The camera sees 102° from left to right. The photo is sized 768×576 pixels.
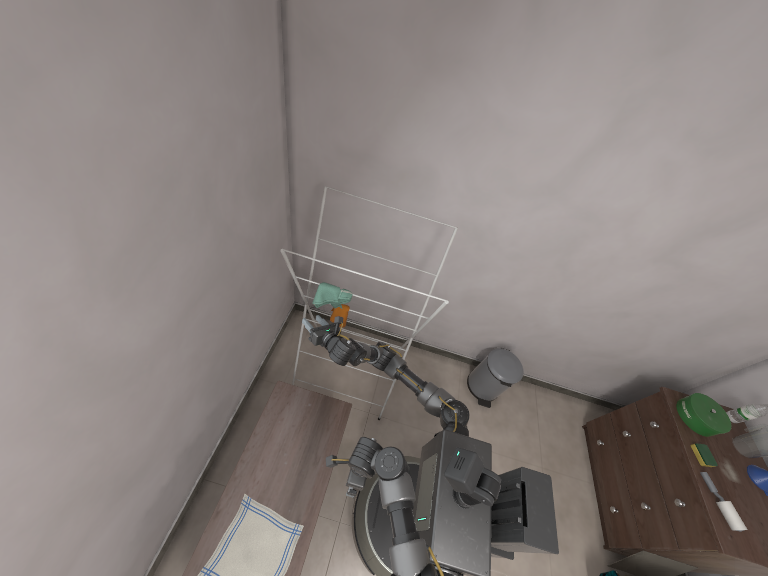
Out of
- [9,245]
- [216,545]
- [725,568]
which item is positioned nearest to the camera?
[9,245]

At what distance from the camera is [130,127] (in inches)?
26.72

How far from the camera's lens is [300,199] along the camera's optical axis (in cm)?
166.4

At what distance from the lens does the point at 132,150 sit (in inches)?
27.55

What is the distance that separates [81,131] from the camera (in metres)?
0.587

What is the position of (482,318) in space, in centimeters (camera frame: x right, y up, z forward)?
(63.8, -19.8, 202.9)

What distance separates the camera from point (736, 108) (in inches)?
39.14

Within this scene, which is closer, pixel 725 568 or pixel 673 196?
pixel 673 196

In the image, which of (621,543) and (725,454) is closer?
(725,454)

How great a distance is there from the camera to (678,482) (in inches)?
60.79

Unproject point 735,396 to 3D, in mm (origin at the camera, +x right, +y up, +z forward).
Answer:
(2031, -627, 1809)

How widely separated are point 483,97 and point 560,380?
2071mm

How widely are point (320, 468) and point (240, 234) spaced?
1070mm

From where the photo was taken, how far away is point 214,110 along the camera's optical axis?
3.000ft

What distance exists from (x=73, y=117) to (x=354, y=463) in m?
0.905

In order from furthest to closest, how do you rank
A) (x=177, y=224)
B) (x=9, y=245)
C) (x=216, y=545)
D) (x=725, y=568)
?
(x=725, y=568), (x=216, y=545), (x=177, y=224), (x=9, y=245)

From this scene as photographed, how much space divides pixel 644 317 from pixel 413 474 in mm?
1514

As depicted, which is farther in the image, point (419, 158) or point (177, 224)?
point (419, 158)

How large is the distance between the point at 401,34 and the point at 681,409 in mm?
2216

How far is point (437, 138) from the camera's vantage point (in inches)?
50.12

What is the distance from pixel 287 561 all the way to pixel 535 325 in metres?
1.722

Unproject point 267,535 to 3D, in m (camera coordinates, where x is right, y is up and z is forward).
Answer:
(-0.452, -0.961, 1.216)

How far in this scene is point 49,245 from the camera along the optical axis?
0.593m
